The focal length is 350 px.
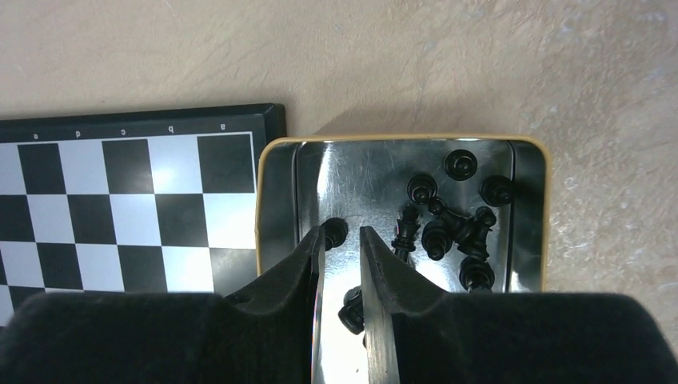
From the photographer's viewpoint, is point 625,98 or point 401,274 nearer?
point 401,274

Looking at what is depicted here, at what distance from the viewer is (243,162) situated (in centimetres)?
18.4

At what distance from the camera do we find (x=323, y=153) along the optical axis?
0.618 ft

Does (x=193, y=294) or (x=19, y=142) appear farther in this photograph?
(x=19, y=142)

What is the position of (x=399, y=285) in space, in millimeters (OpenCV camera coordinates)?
(13, 21, 83)

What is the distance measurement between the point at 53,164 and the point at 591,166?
0.984ft

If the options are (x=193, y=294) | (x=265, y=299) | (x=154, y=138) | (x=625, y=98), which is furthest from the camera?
(x=154, y=138)

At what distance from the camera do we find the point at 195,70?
0.649 ft

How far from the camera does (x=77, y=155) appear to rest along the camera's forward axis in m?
0.204

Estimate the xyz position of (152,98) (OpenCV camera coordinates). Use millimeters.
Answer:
(-116, -59, 206)

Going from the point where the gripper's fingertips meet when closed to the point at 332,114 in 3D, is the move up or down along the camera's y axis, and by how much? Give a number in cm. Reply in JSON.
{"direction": "up", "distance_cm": 6.0}

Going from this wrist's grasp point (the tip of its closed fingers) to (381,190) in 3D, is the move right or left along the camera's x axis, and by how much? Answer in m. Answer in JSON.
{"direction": "right", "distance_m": 0.021}

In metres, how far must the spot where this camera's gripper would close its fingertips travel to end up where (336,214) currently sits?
0.044

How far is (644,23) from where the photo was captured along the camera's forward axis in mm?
152

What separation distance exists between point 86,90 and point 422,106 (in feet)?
0.675

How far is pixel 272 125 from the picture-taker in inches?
7.09

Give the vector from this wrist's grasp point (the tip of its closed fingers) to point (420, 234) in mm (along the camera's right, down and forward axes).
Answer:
(41, 4, 35)

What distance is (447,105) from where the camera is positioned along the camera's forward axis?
17.4 cm

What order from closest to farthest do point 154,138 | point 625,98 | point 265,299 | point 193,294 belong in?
point 193,294 < point 265,299 < point 625,98 < point 154,138

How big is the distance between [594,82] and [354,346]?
0.186 m

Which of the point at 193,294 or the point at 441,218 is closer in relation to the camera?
the point at 193,294

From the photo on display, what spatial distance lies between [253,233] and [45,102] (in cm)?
16.7

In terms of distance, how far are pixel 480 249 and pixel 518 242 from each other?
2.1 cm

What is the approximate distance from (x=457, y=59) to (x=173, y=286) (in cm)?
20.3

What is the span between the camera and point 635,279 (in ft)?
0.560

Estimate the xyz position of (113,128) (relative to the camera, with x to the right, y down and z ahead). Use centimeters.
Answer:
(-13.2, -4.0, 19.6)

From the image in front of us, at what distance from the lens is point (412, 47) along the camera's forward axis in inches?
6.81
